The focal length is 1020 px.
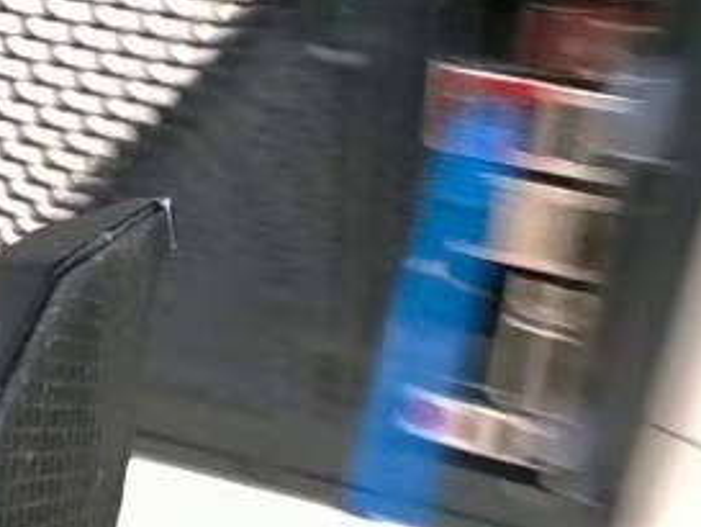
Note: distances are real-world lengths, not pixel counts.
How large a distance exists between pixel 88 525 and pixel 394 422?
0.165 meters

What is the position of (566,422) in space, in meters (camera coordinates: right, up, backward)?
(0.048, -0.035, -0.229)

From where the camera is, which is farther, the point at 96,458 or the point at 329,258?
the point at 329,258

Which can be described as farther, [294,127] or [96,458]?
[294,127]

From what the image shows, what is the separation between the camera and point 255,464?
0.265 m

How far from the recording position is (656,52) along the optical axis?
0.547ft

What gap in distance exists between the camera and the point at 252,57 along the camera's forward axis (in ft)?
0.616

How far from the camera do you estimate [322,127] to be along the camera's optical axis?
194 millimetres

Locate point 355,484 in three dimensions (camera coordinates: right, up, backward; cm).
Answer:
(0.2, -5.4, -26.1)

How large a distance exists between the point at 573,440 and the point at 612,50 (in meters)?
0.099

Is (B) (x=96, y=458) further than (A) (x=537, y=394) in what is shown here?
No

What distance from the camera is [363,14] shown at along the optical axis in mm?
174

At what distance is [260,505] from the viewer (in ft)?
0.845

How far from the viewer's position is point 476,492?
0.826ft

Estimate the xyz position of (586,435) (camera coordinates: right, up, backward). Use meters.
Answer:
(0.053, -0.038, -0.230)

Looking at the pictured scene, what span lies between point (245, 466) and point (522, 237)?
105 millimetres

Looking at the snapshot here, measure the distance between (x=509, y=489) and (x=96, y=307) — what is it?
18.2cm

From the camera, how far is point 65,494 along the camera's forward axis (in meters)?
0.078

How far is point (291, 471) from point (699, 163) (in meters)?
0.135

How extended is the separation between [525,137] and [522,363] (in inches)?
2.32

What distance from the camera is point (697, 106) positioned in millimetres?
170
